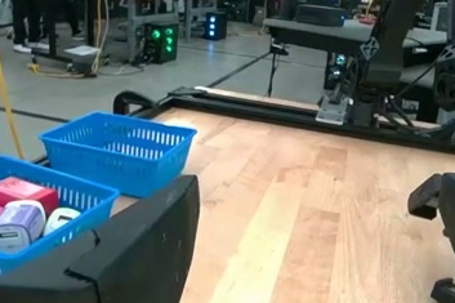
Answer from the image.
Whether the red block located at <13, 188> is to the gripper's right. No
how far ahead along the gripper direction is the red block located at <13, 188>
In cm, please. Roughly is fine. Around 23 centimetres
